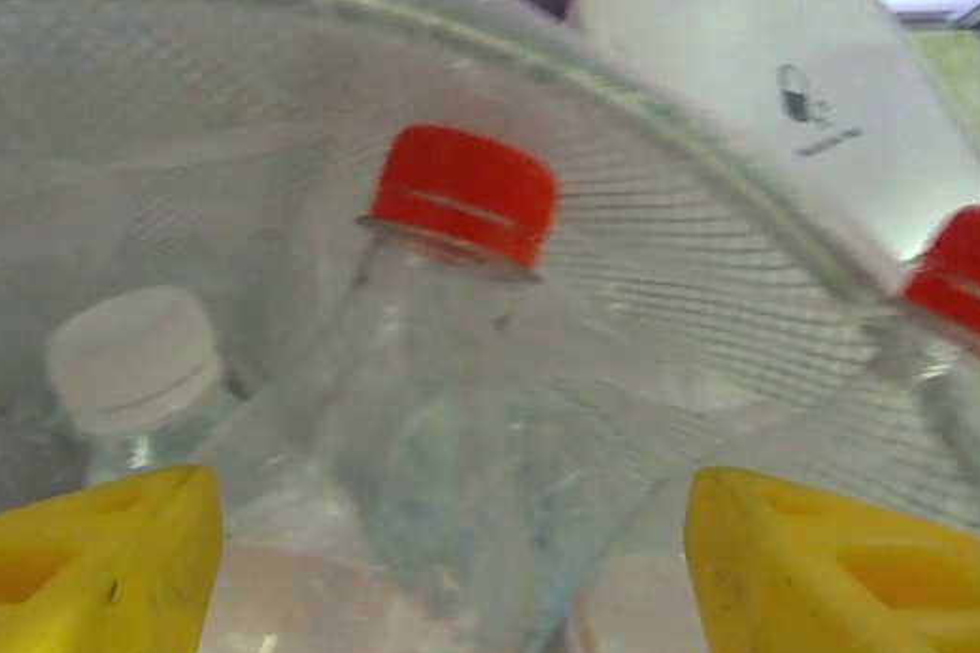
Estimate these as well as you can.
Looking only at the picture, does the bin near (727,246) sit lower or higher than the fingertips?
higher
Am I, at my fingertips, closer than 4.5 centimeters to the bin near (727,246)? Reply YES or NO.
NO
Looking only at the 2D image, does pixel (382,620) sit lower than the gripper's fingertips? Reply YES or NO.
YES
